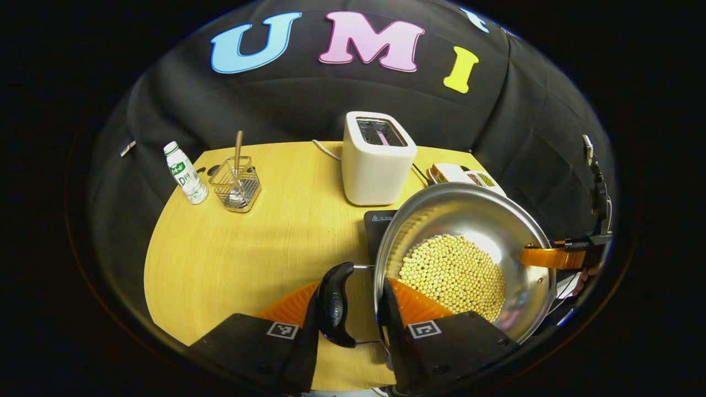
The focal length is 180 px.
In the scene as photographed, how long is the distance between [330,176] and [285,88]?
1.367 ft

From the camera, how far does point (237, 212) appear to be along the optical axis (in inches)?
14.01

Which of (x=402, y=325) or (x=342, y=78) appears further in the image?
(x=342, y=78)

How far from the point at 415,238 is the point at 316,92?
625mm

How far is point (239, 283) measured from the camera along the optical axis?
24.7cm

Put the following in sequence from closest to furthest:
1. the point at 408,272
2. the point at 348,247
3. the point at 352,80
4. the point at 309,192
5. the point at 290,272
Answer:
1. the point at 408,272
2. the point at 290,272
3. the point at 348,247
4. the point at 309,192
5. the point at 352,80

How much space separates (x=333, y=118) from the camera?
2.039 ft

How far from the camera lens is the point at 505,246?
0.650 ft

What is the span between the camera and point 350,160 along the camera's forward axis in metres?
0.341

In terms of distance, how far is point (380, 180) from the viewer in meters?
0.343

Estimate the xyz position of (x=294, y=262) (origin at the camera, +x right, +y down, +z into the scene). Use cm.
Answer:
(-11.6, 12.8, 30.3)

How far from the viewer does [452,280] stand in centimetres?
17.8

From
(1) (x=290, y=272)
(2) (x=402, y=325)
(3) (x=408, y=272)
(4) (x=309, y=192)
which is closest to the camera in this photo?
(2) (x=402, y=325)

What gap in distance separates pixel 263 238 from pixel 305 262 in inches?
4.23

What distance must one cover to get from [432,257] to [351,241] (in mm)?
184

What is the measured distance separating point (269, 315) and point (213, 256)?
32.0 centimetres

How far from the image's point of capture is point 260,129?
580mm

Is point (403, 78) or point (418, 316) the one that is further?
point (403, 78)

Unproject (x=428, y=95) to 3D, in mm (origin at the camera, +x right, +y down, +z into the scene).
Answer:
(302, -509, 578)

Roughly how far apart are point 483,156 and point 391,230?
40.55 inches

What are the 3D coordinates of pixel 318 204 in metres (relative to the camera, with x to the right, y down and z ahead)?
(-0.087, 0.005, 0.405)

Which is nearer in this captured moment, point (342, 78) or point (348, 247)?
point (348, 247)

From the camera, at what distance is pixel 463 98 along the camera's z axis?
58.2 centimetres
